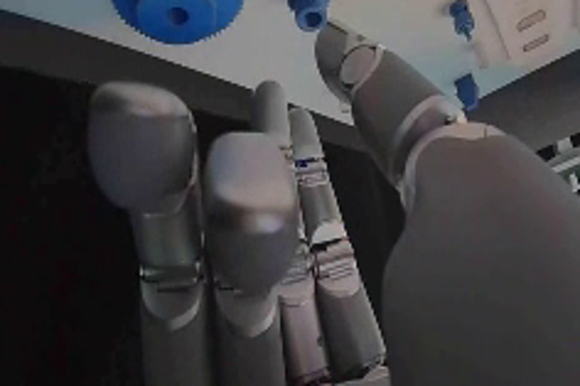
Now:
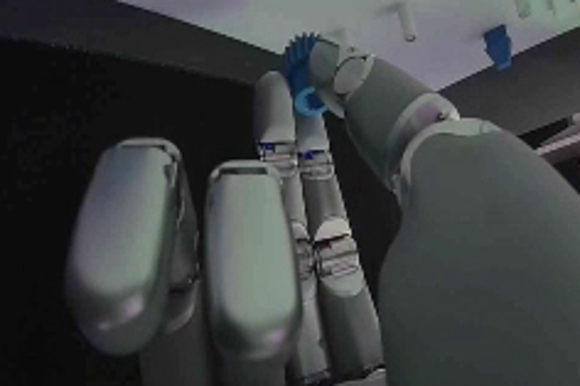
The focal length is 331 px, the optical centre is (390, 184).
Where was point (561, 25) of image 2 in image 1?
[519, 71]
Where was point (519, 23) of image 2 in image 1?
[482, 72]
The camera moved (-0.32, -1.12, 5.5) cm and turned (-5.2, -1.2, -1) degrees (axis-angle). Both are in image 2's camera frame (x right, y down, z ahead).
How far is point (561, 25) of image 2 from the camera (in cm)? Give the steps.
Match in image 1: (519, 71)
Lens distortion: too large to triangulate
Estimated depth: about 24.8 cm
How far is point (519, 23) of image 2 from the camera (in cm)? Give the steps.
Match in image 1: (482, 72)
Lens distortion: too large to triangulate
Estimated depth: about 23.3 cm
